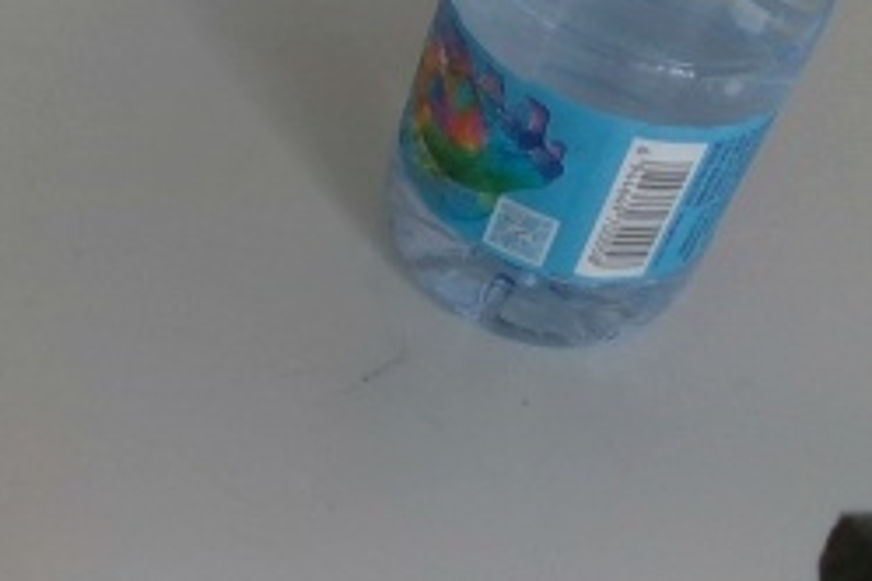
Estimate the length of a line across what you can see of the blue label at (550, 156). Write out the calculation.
True span: about 6.0 cm
Opposite edges: (408, 104), (720, 219)
Span in the image = sqrt((720 - 408)^2 + (219 - 104)^2) = 333 px
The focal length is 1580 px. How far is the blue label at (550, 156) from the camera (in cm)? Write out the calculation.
Depth = focal length * true span / span in the image = 1580 * 6.0 / 333 = 28.5 cm
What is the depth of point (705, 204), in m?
0.281
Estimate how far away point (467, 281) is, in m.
0.300
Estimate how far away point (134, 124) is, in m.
0.333
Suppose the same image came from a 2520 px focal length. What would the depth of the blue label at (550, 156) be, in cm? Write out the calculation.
Depth = focal length * true span / span in the image = 2520 * 6.0 / 333 = 45.4 cm
